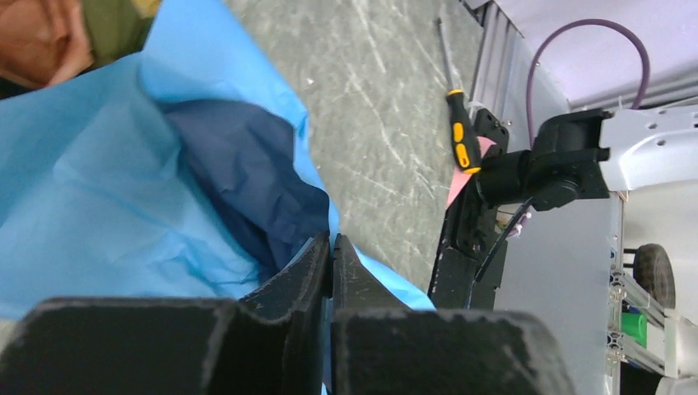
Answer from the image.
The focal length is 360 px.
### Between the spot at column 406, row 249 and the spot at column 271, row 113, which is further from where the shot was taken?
The spot at column 406, row 249

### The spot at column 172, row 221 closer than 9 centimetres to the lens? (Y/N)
N

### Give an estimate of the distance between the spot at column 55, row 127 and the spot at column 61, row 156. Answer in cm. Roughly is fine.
2 centimetres

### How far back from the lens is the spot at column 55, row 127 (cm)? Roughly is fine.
16 centimetres

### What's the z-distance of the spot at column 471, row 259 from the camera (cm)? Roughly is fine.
43 centimetres

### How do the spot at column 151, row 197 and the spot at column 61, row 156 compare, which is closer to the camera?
The spot at column 61, row 156

